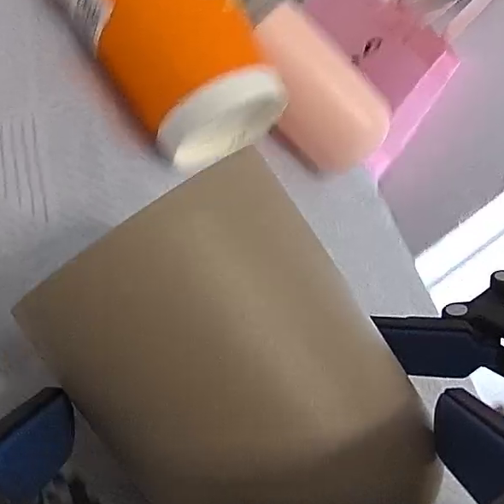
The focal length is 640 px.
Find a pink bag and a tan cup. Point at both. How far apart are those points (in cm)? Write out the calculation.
Pink bag: at (385, 29), depth ≈ 95.7 cm
Tan cup: at (209, 337), depth ≈ 12.7 cm
Offset in the image plane ≈ 42.7 cm
Depth offset = 95.7 - 12.7 = 83.0 cm
Straight-line distance = √(offset in the image plane² + depth offset²) = √(42.7² + 83.0²) = 93.3 cm
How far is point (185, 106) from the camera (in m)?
0.257
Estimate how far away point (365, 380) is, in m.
0.135
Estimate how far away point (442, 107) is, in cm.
94.9
